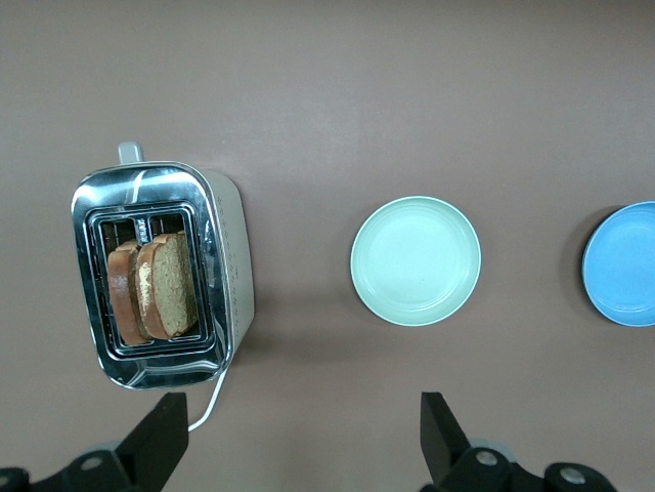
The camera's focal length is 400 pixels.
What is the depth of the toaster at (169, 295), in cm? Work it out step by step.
True size ~ 24.4 cm
Edge pixels: (149, 162), (183, 384)
Apparent size = sqrt((183 - 149)**2 + (384 - 162)**2) = 225 px
Depth = focal length * true size / apparent size = 400 * 24.4 / 225 = 43.4 cm
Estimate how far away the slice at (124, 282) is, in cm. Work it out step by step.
True size ~ 10.2 cm
Edge pixels: (120, 245), (133, 344)
Apparent size = sqrt((133 - 120)**2 + (344 - 245)**2) = 100 px
Depth = focal length * true size / apparent size = 400 * 10.2 / 100 = 40.8 cm
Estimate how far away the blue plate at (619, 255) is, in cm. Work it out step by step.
True size ~ 18.0 cm
Edge pixels: (618, 210), (618, 323)
Apparent size = 323 - 210 = 113 px
Depth = focal length * true size / apparent size = 400 * 18.0 / 113 = 63.7 cm
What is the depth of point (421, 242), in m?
0.612
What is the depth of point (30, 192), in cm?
58.1
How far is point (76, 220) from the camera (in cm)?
41.3
